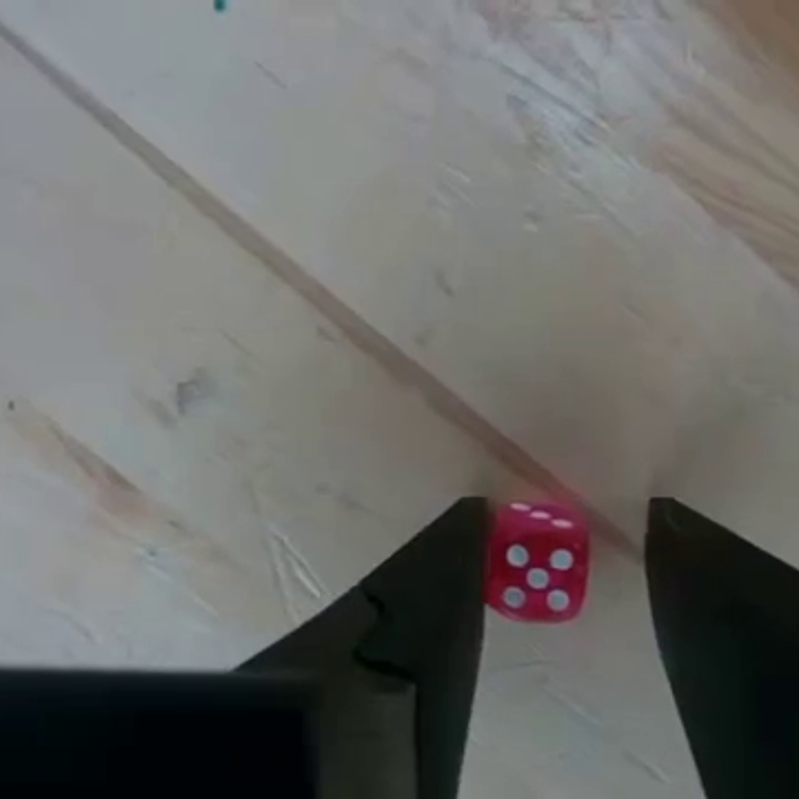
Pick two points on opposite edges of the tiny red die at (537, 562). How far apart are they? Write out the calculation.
Actual span ≈ 1.8 cm
Endpoints: (535, 620), (540, 502)
Span in pixels = √((540 - 535)² + (620 - 502)²) = 118 px
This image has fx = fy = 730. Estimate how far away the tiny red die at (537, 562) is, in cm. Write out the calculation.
Distance from the camera = focal length × actual span / span in pixels = 730 × 1.8 / 118 = 11.1 cm
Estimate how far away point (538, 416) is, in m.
0.107
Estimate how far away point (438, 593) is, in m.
0.073
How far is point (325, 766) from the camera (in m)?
0.041
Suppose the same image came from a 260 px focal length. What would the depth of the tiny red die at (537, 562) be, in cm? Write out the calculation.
Distance from the camera = focal length × actual span / span in pixels = 260 × 1.8 / 118 = 4.0 cm
